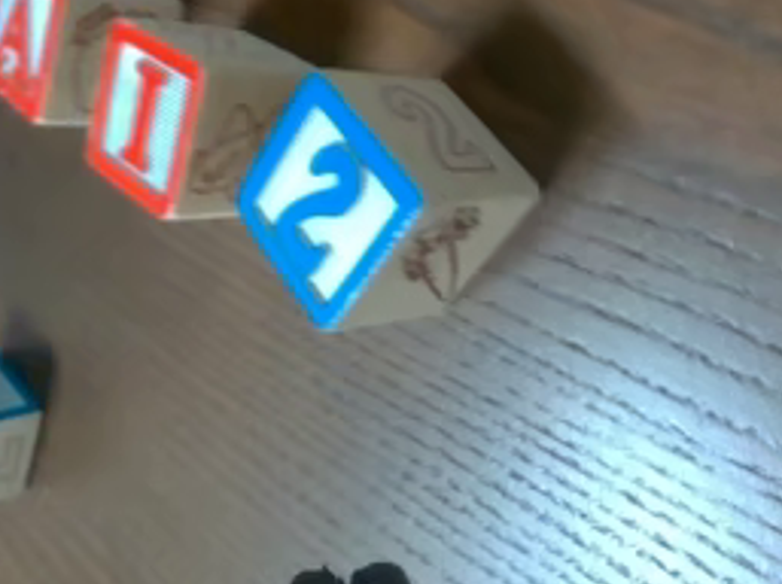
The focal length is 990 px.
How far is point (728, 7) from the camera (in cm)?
13.4
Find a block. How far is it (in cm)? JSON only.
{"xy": [387, 196], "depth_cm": 13.9}
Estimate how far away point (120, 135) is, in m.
0.18
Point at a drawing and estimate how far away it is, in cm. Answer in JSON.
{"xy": [454, 150], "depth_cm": 14.9}
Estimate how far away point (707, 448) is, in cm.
14.2
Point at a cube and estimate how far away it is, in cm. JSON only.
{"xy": [199, 83], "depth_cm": 16.6}
